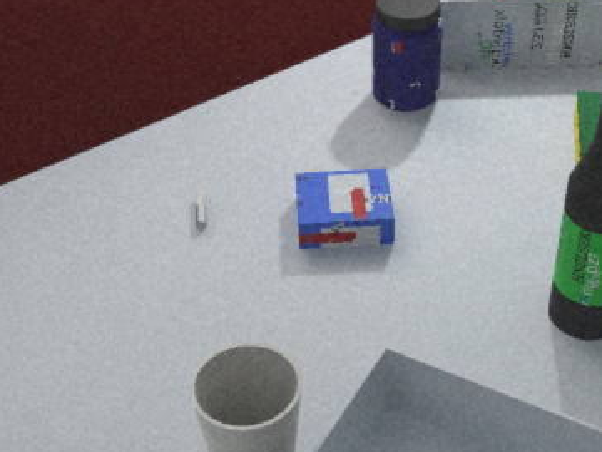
Check whether the surface at column 159, row 231 lies at a greater depth than the surface at column 571, row 206. (Y/N)
=> Y
Quick one: depth of the jar at column 407, row 49?
=> 107.1 cm
Looking at this photo, is the surface at column 492, row 394 or the box at column 529, row 22 farther from where the picture was taken?
=> The box at column 529, row 22
Say how far the jar at column 407, row 49 is from the surface at column 159, row 231.
=> 30.1 cm
